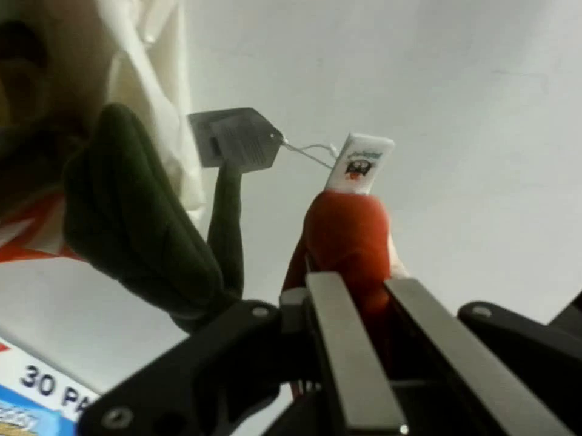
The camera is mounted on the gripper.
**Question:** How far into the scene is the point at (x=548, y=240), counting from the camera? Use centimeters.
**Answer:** about 35.8 centimeters

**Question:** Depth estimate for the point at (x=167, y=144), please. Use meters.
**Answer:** about 0.232 meters

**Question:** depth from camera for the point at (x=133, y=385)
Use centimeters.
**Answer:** about 8.8 centimeters

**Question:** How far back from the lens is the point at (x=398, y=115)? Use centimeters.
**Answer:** about 29.0 centimeters

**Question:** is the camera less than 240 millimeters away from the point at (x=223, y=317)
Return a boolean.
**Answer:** true

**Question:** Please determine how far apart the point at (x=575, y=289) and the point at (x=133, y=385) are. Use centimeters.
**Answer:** about 40.6 centimeters

